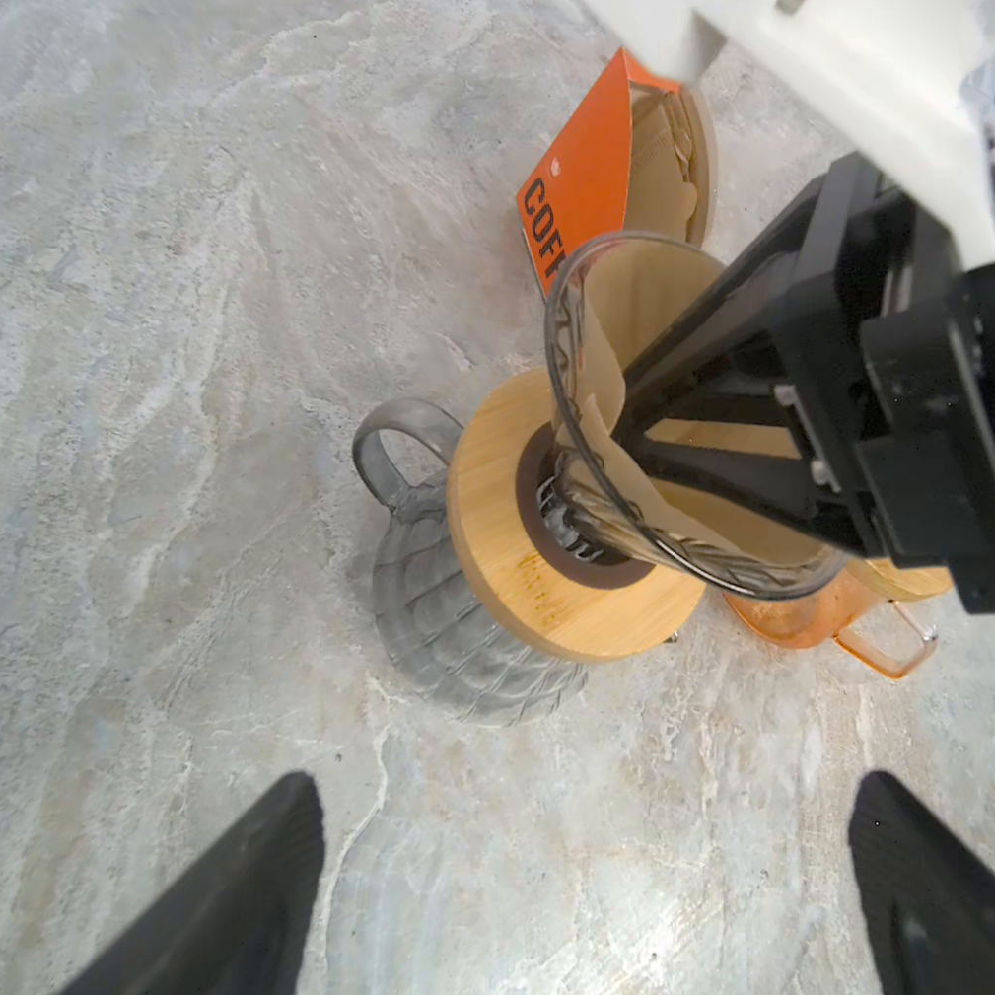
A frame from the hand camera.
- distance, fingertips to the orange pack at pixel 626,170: 11.5 inches
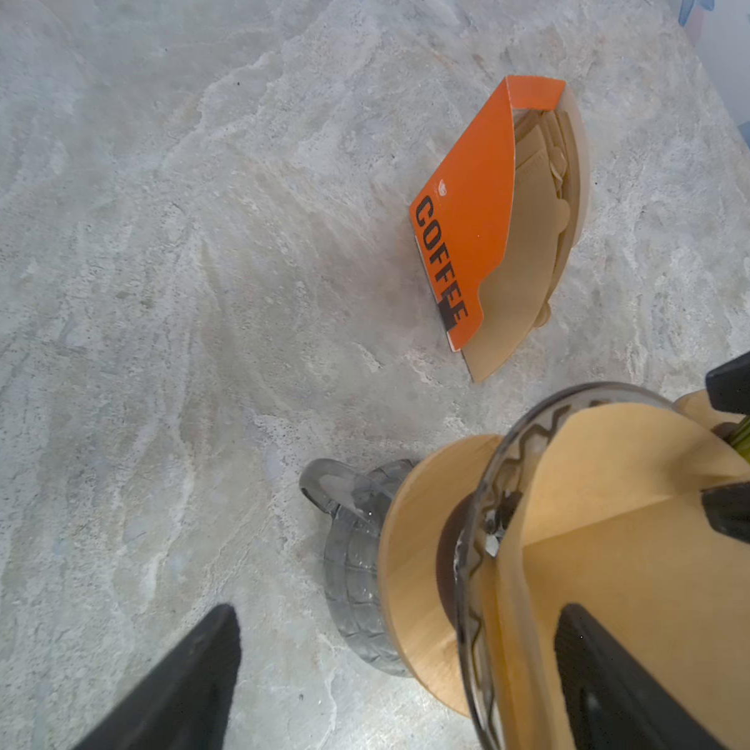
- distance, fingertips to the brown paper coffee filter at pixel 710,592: 3.9 inches
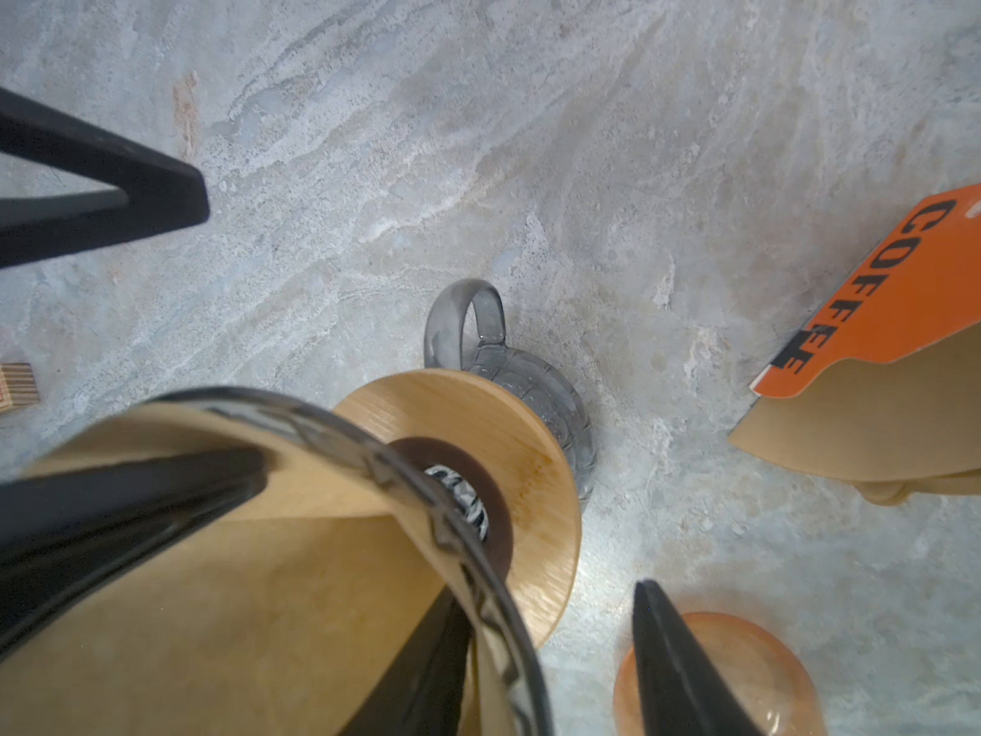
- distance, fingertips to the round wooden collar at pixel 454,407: 2.4 inches
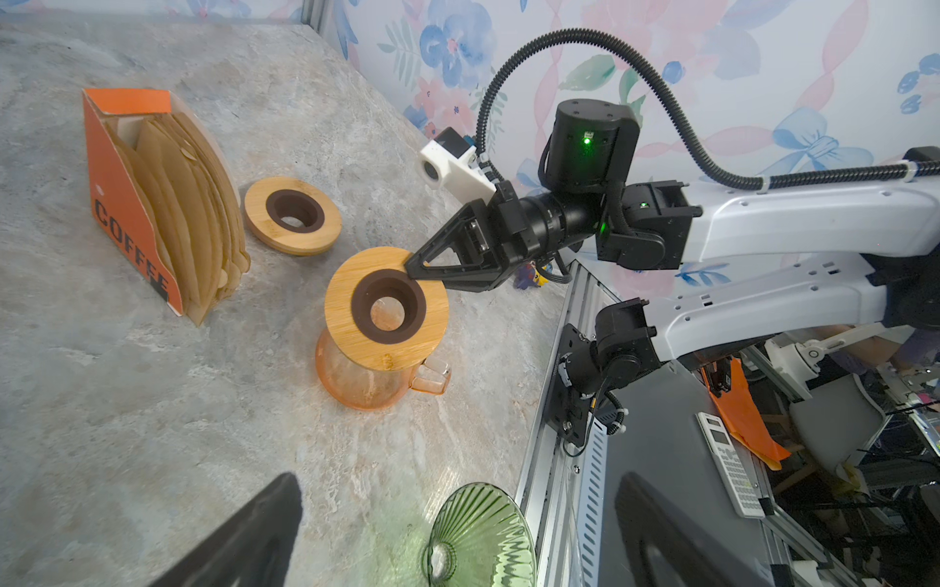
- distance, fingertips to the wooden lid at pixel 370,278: 8.3 inches
